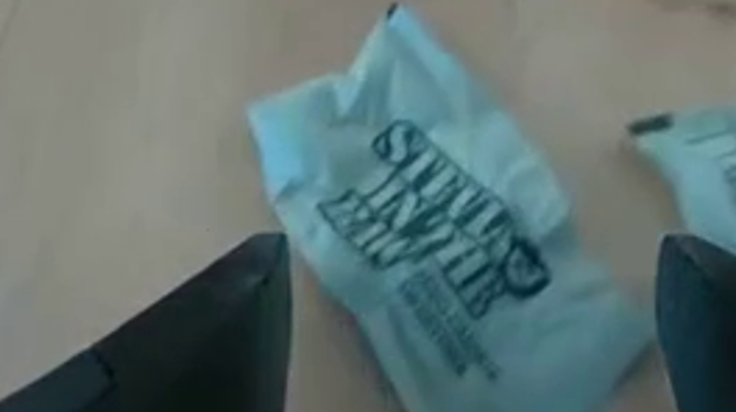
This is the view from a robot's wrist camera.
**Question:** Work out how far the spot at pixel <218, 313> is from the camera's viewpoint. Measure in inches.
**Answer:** 3.3 in.

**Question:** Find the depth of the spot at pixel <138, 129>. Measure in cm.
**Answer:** 12.4 cm.

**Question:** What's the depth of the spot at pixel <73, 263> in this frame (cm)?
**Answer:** 11.7 cm.

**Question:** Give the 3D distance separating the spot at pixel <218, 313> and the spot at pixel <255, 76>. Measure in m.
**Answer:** 0.050 m.

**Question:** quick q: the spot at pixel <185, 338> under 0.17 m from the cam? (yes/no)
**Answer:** Yes.

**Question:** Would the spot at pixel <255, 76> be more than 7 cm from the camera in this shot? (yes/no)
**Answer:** Yes.

